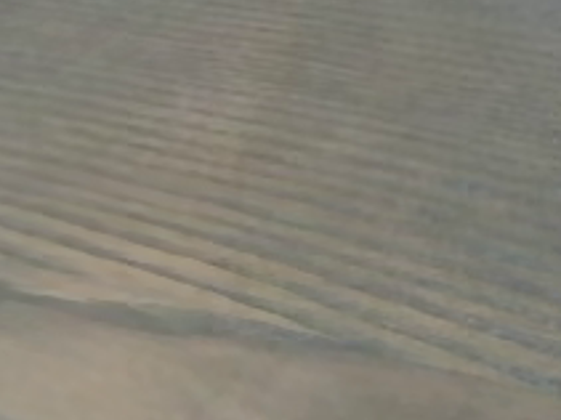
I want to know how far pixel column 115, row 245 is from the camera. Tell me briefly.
From where the picture was taken, pixel column 115, row 245 is about 26.2 cm away.

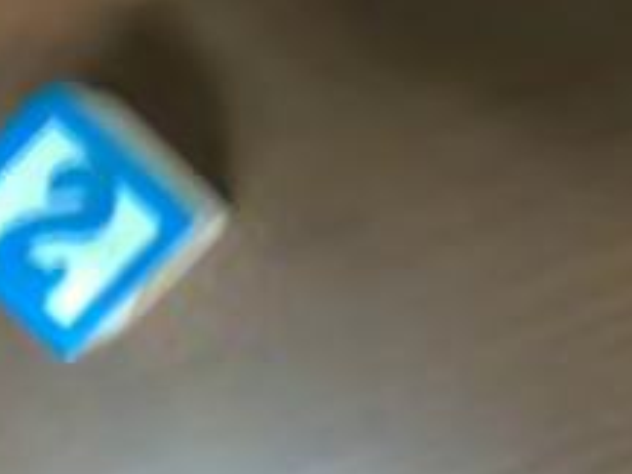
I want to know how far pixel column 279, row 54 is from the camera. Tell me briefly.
From where the picture was taken, pixel column 279, row 54 is about 17.6 cm away.

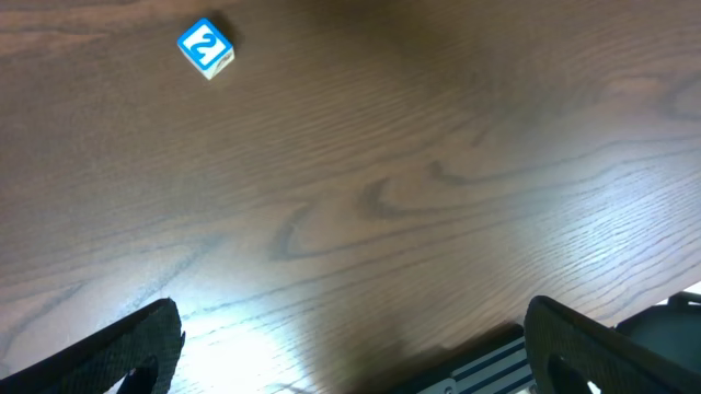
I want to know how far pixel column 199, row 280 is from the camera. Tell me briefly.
From where the picture was taken, pixel column 199, row 280 is about 30.9 cm away.

